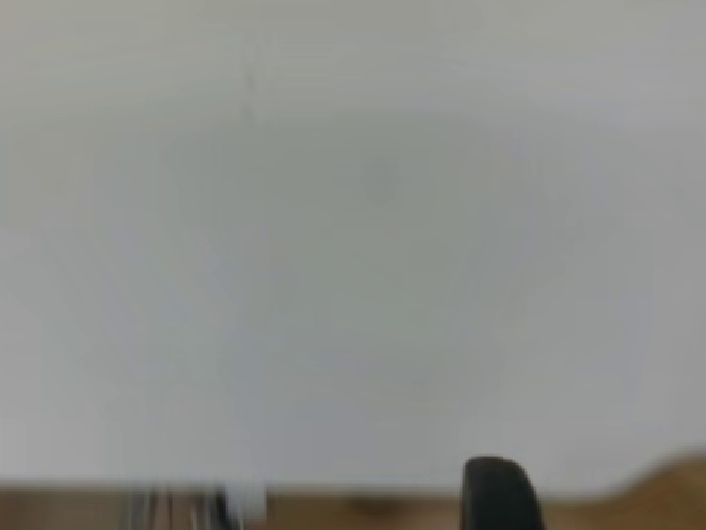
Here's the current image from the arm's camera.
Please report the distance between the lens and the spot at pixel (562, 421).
18.8 in
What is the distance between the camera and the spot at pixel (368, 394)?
19.1 in
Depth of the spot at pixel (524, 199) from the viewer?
20.2 in
